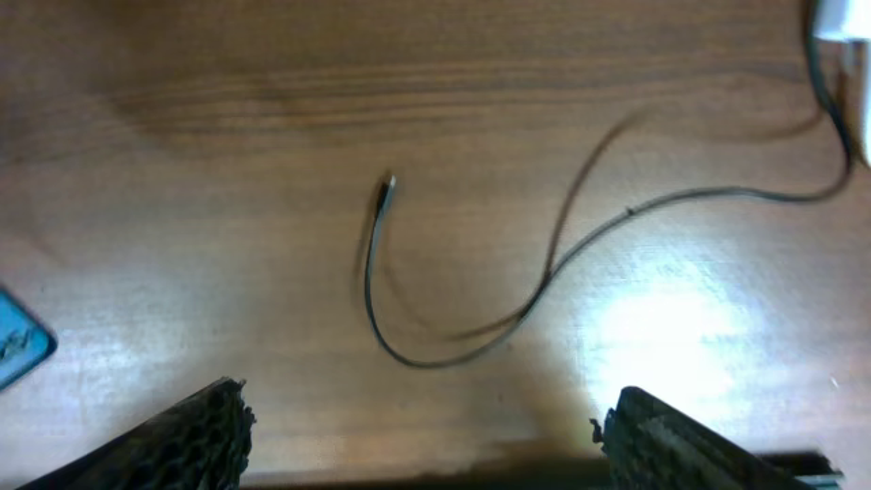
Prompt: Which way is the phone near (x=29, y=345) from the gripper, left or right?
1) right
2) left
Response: 2

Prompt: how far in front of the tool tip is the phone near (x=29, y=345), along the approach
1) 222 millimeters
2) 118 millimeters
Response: 1

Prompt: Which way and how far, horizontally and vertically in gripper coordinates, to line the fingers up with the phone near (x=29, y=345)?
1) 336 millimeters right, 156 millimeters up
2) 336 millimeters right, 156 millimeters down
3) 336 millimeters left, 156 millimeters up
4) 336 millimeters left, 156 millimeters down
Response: 4

